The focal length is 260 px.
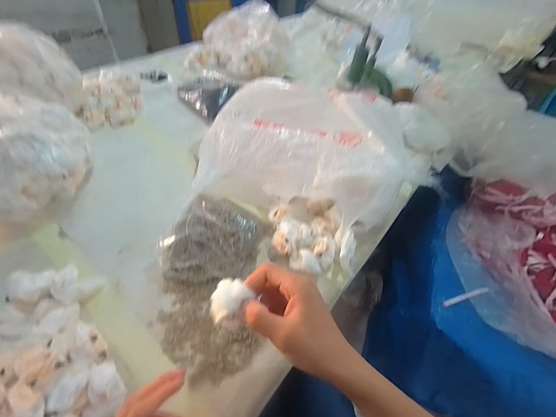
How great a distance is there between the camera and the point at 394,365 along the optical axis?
779mm

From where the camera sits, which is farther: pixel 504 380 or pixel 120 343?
pixel 504 380

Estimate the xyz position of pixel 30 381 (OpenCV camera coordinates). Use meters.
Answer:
(-0.285, 0.199, 0.302)

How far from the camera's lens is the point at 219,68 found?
1001mm

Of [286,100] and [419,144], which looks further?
[419,144]

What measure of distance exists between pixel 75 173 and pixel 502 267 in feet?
3.367

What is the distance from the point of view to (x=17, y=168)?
1.483ft

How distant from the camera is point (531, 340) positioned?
0.589 metres

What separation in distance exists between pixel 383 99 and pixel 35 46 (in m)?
0.839

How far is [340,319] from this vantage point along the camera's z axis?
44.30 inches

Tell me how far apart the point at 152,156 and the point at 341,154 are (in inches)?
17.95

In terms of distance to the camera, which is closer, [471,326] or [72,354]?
[72,354]

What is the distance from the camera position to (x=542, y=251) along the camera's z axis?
2.198ft

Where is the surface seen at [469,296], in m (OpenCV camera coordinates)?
(0.473, 0.218, 0.649)

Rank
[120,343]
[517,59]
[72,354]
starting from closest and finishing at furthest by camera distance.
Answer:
[72,354]
[120,343]
[517,59]

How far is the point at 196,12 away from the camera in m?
1.542

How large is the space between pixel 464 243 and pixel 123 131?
1016 millimetres

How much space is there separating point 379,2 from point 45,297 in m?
1.469

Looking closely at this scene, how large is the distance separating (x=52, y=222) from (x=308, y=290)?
0.521m

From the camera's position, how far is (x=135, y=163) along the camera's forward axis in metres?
0.627

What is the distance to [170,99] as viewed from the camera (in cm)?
84.0

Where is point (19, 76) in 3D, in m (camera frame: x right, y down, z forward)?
(-0.592, -0.301, 0.600)

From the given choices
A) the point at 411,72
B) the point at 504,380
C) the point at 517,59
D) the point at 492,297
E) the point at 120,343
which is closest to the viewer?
the point at 120,343
